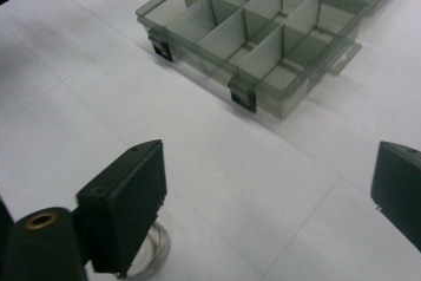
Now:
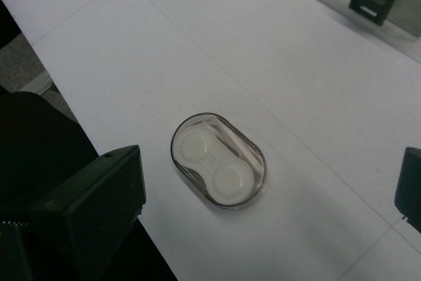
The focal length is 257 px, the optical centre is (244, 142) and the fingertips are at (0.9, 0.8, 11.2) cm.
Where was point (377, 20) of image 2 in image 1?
[251, 108]
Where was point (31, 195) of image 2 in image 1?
out of view
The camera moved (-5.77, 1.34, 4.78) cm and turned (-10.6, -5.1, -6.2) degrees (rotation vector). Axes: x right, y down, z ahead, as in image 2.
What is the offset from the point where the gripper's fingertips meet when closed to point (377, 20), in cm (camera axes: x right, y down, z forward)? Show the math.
In image 1: (251, 108)
Lens distortion: small
Without the rotation = (251, 108) rotated by (10.6, 5.1, 6.2) degrees = (281, 60)
Disparity in x = 281 - 377 = -96 px
Pixels from centre = 281 - 244 = 37 px
Depth = (focal length * move right - pixels from centre * move ahead) / disparity = (257 * (-5.77) - 37 * 4.78) / (-96) = (-1482.89 - 176.86) / (-96) = -1659.75 / (-96) = 17.3 cm
Right of the camera: about 9.1 cm
Down from the camera: about -8.3 cm
Offset = (right, down, depth) - fingertips = (9.1, -8.3, 17.3) - (0.9, 0.8, 11.2) = (8.2, -9.1, 6.1) cm
Would the fingertips close on that exact spot? no
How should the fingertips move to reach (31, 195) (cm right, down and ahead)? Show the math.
In image 1: out of view, so can't triangulate
Depth: about 17.5 cm
Right of the camera: about -14.7 cm
Down from the camera: about 3.7 cm
Offset = (right, down, depth) - fingertips = (-14.7, 3.7, 17.5) - (0.9, 0.8, 11.2) = (-15.6, 2.9, 6.3) cm
Would the fingertips close on that exact spot? no
